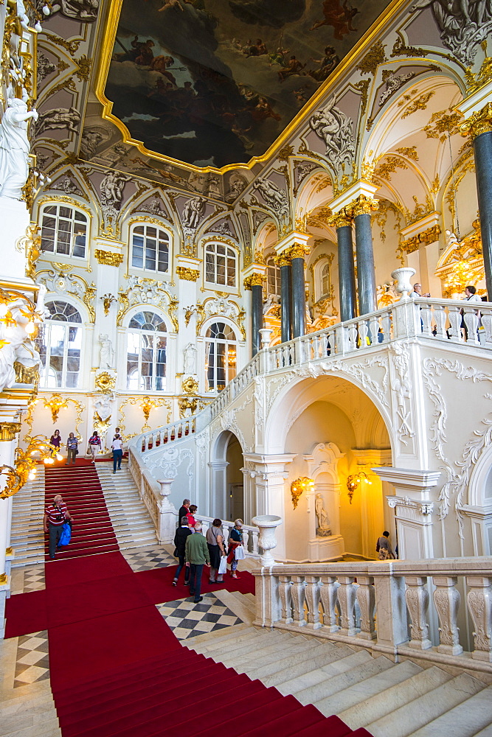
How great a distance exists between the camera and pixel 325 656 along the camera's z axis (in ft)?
12.5

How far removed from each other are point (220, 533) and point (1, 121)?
709 centimetres

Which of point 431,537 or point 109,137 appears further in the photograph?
point 109,137

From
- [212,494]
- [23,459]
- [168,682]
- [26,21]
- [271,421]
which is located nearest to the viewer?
[168,682]

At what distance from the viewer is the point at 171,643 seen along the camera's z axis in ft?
17.5

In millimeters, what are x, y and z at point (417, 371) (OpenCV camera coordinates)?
(3082, 46, 7332)

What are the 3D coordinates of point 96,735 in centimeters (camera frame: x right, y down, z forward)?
(-105, 258, 287)

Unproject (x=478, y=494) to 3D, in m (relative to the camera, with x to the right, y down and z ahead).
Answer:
(3.57, 1.93, 6.27)

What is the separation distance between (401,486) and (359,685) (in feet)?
15.2

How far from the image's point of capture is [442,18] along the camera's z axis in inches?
366

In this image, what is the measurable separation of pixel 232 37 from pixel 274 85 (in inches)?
72.5

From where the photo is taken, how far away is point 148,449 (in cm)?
1425

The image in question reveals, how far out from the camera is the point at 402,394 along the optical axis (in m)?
7.52

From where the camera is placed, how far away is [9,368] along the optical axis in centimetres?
442

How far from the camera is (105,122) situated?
1421 cm

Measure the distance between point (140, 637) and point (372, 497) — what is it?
31.6 ft

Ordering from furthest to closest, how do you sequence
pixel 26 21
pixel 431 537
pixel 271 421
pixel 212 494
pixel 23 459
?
pixel 212 494
pixel 271 421
pixel 431 537
pixel 26 21
pixel 23 459

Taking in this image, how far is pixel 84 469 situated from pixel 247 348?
9213mm

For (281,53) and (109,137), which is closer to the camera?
(281,53)

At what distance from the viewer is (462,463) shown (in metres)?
6.55

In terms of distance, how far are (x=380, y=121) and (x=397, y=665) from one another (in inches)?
509

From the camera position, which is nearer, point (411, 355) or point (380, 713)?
point (380, 713)

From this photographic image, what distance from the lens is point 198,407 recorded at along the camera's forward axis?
17672 mm
